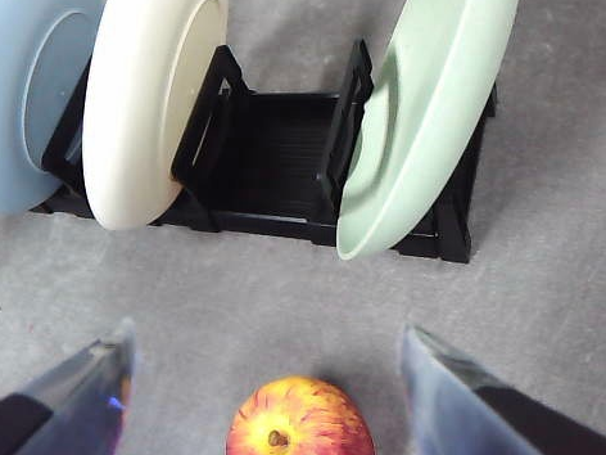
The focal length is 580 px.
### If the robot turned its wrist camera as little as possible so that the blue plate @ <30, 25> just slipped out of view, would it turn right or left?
right

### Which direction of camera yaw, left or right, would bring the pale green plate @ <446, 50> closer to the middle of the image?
right

